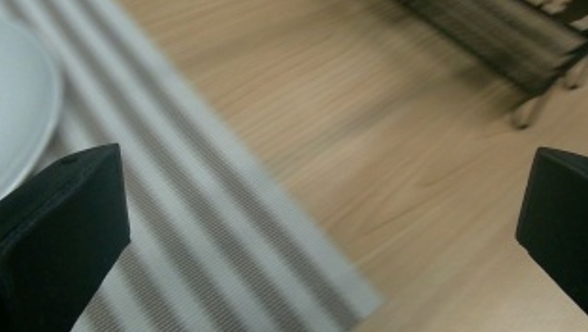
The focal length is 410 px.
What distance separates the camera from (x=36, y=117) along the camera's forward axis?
0.759 ft

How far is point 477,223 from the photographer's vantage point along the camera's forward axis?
0.232 m

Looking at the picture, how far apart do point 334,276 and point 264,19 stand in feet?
0.662

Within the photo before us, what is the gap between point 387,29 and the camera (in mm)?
314

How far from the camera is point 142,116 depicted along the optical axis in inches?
10.03

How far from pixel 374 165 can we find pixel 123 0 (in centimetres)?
23.4

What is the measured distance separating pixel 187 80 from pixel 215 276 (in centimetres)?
13.6

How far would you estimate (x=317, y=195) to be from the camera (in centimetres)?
23.4

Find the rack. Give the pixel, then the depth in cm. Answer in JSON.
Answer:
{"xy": [487, 6], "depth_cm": 33.2}

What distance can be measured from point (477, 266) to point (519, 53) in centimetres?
17.7

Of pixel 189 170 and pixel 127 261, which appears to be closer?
pixel 127 261

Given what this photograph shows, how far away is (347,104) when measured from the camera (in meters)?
0.271

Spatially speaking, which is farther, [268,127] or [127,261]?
[268,127]

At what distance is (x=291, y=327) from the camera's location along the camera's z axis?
0.197m

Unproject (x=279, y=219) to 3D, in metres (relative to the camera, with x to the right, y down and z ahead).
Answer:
(-0.008, 0.029, 0.225)

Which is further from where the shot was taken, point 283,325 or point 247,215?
point 247,215

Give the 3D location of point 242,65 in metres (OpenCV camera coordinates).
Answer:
(-0.037, -0.071, 0.284)

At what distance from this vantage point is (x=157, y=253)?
0.689 feet
